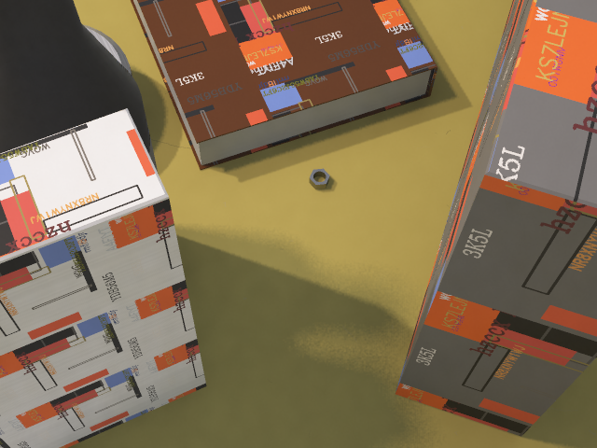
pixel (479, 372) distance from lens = 365 millimetres
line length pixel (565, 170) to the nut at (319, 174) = 238 millimetres
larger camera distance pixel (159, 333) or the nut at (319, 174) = the nut at (319, 174)
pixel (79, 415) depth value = 378 millimetres
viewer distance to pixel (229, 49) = 483 millimetres
